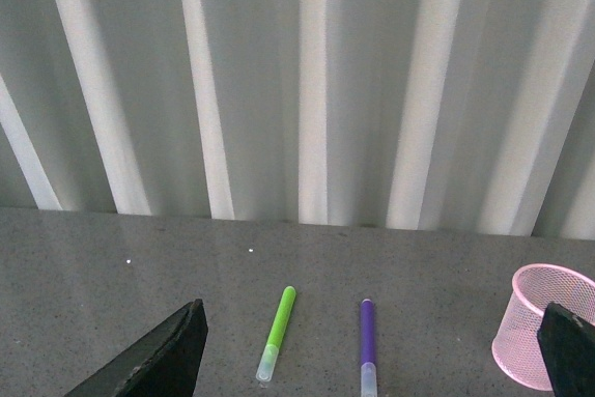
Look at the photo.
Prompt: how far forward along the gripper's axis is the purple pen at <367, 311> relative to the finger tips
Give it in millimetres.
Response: 302 millimetres

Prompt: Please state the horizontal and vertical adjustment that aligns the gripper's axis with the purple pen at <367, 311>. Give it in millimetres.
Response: right by 34 millimetres; down by 259 millimetres

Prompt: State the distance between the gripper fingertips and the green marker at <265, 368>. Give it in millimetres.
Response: 350 millimetres

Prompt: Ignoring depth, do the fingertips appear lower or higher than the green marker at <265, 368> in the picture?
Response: higher

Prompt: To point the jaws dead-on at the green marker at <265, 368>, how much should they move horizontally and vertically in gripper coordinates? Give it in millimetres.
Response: left by 76 millimetres; down by 263 millimetres

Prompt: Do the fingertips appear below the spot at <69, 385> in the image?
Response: no

